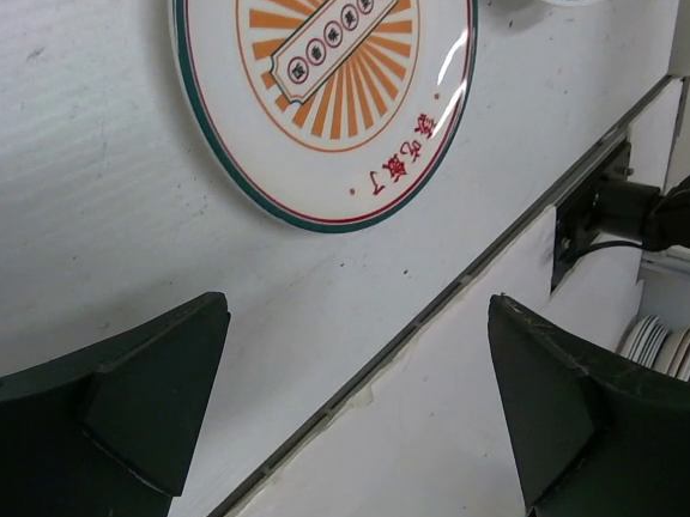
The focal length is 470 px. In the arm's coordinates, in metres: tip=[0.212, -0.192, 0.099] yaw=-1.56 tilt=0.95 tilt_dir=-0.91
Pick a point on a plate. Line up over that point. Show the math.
Plate: pixel (326, 71)
Going straight down, the gripper lands at: (210, 240)
Error right in the image ≈ 0.064 m
Error up in the image ≈ 0.068 m
Image right, in the arm's axes = (cos(yaw), sin(yaw)) = (cos(-1.56), sin(-1.56)) = (0.011, -1.000)
Image up, in the arm's axes = (-sin(yaw), cos(yaw)) = (1.000, 0.011)
Move = error right × image right + error up × image up = 0.064 × (0.011, -1.000) + 0.068 × (1.000, 0.011) = (0.069, -0.063) m
Goal = tip + move = (0.212, -0.192) + (0.069, -0.063) = (0.281, -0.255) m
Distance to move = √(0.069² + (-0.063)²) = 0.093 m
Lined up to begin with (within 0.02 m)? 0.093 ≥ 0.02, so no
